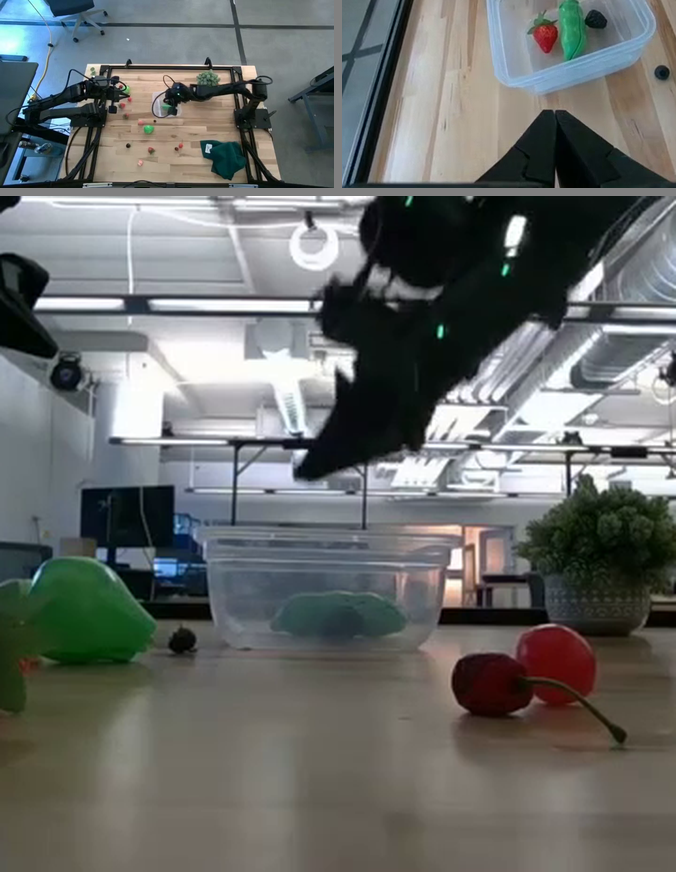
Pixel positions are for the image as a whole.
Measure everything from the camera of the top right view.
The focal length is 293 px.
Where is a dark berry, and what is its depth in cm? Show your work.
Location: (596, 19)
Edge pixels: (586, 15), (606, 25)
Size in the image = sqrt((606 - 586)^2 + (25 - 15)^2) = 22 px
Actual size: about 2.7 cm
Depth = focal length * actual size / size in the image = 293 * 2.7 / 22 = 36.0 cm
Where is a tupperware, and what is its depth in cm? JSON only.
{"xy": [523, 11], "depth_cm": 41.9}
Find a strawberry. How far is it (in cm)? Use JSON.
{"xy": [545, 35], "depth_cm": 36.6}
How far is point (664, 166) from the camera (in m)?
0.265
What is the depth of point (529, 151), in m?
0.072
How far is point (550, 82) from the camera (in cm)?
31.8
